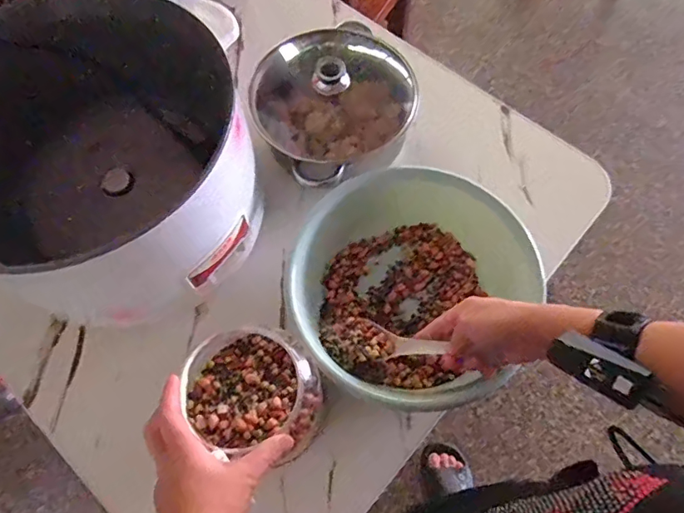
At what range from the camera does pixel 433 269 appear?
68.9 centimetres

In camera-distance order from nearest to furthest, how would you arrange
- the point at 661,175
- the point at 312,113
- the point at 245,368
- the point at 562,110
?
the point at 245,368 → the point at 312,113 → the point at 661,175 → the point at 562,110

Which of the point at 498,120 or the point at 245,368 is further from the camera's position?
the point at 498,120

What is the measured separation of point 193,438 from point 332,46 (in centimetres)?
54.0

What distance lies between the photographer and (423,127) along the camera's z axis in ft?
2.58

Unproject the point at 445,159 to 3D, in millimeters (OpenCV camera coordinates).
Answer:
(162, -152, 783)

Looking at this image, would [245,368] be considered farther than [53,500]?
No

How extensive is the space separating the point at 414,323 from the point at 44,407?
48.7 cm

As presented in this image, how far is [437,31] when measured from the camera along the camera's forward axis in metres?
2.14

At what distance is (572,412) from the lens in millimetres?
505

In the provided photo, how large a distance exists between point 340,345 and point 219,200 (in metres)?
0.23

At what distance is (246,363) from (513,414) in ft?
0.95

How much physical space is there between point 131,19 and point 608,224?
4.657ft

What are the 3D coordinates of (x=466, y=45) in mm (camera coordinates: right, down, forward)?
(528, -897, 2127)

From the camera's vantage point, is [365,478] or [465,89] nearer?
[365,478]

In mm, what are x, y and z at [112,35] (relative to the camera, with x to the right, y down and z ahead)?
(-283, -273, 620)

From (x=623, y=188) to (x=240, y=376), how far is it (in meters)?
1.49

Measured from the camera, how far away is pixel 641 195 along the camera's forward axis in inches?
61.90

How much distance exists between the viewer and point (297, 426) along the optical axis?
1.670ft

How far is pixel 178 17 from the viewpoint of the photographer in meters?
0.63

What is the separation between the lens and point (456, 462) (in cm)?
52.8

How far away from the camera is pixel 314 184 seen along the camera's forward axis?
25.98 inches

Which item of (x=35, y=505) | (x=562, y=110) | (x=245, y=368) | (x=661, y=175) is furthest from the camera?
(x=562, y=110)
